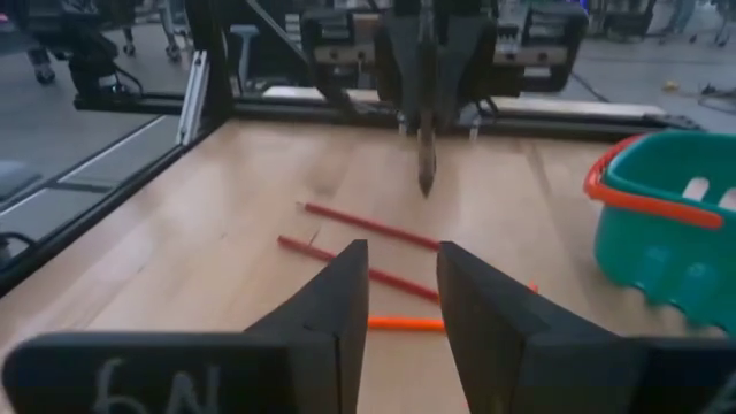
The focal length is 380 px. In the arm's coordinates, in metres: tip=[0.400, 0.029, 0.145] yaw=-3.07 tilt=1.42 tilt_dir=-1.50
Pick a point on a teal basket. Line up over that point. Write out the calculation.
Teal basket: at (665, 236)
Spot straight below the gripper: below the picture
Gap right in the picture ≈ 0.193 m
Gap up in the picture ≈ 0.127 m
Picture right, in the arm's axes = (cos(yaw), sin(yaw)) = (cos(-3.07), sin(-3.07)) = (-0.997, -0.072)
Picture up, in the arm's axes = (-sin(yaw), cos(yaw)) = (0.072, -0.997)
Move = gap right × picture right + gap up × picture up = 0.193 × (-0.997, -0.072) + 0.127 × (0.072, -0.997) = (-0.183, -0.141) m
Target = tip + move = (0.400, 0.029) + (-0.183, -0.141) = (0.217, -0.112) m
Distance to move = √((-0.183)² + (-0.141)²) = 0.231 m
Lined up before the move (within 0.02 m)? 0.231 ≥ 0.02, so no
